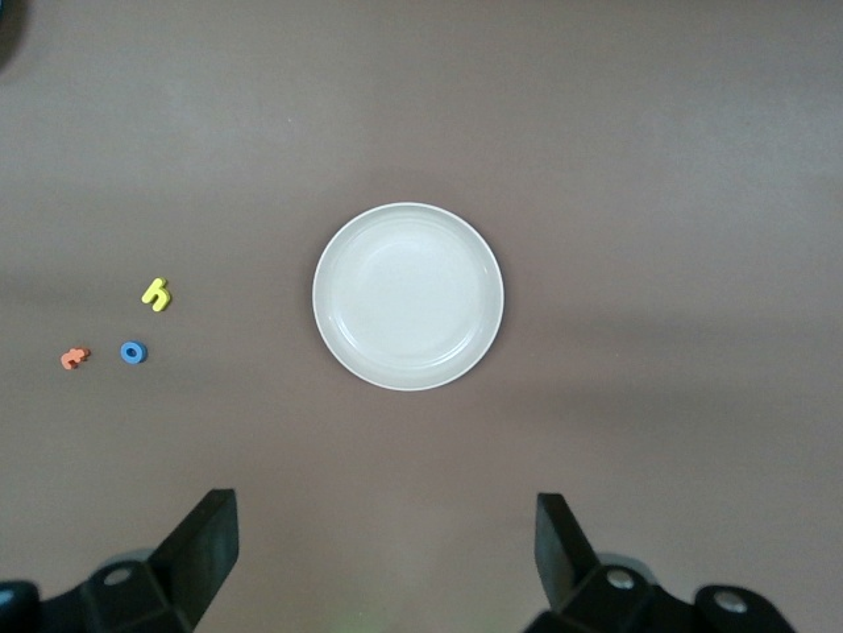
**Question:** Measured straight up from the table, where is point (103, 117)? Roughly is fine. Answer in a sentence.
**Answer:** It's 0 in up.

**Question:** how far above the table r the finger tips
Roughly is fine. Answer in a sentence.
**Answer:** The drop is 16 in.

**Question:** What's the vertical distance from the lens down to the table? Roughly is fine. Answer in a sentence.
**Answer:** The camera is at 21 in.

